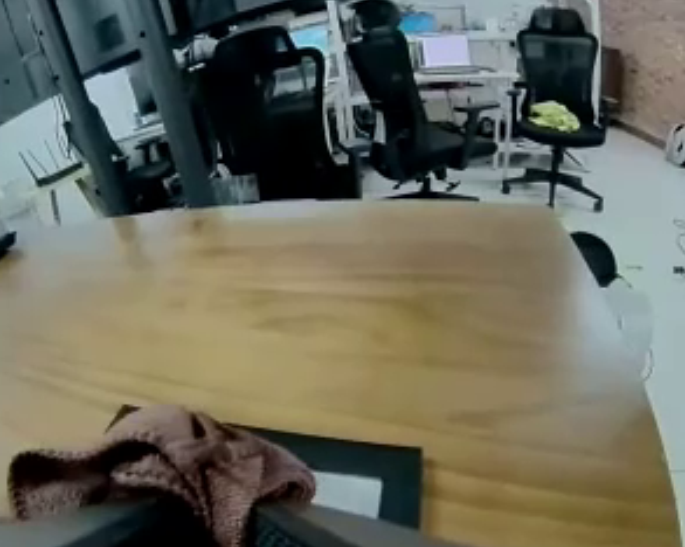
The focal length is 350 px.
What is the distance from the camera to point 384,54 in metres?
1.526

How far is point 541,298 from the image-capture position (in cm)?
24.5

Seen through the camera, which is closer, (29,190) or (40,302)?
(40,302)

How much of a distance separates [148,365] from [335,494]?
149 mm

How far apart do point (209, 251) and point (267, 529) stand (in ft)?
0.992

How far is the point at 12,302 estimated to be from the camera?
285 millimetres

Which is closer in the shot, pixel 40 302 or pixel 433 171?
pixel 40 302

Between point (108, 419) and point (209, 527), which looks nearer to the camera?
point (209, 527)

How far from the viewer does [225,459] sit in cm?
8.9

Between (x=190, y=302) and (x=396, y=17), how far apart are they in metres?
1.668

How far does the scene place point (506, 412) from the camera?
168 mm

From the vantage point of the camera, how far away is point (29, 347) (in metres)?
0.215

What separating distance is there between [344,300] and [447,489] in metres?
0.143

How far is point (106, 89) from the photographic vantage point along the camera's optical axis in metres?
2.430

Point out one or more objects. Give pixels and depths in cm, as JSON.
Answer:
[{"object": "cloth", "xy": [167, 464], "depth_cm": 8.2}]

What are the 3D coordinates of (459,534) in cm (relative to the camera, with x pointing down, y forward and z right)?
(9.6, 11.8, 5.2)

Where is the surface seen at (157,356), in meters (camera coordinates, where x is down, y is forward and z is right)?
(0.055, 0.206, -0.121)

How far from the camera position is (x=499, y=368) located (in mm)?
194
